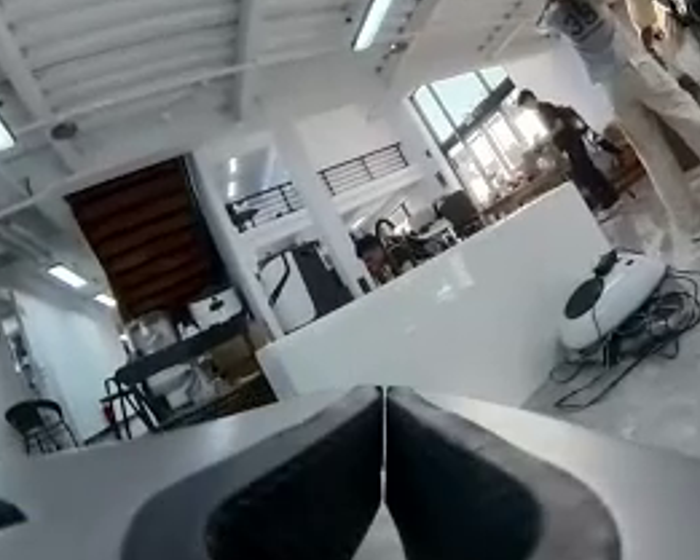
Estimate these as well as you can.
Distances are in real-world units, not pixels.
The point at (x=374, y=62) lies at a distance from the point at (x=248, y=379) of about 369 cm.
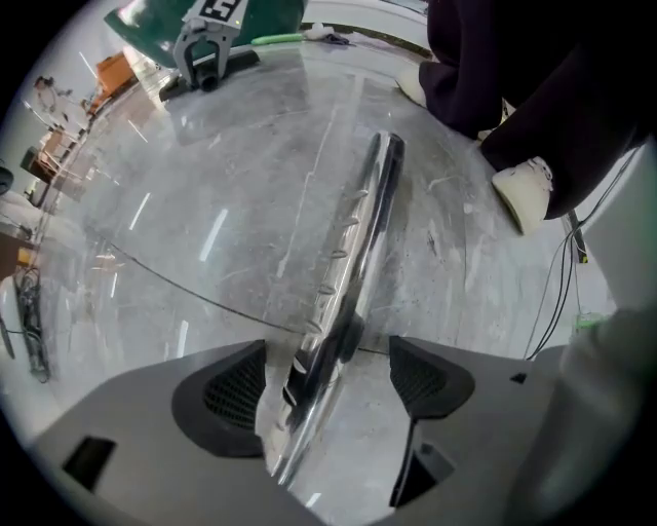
The point at (x=302, y=217) lies at a distance from the point at (x=295, y=301) of about 6 cm.
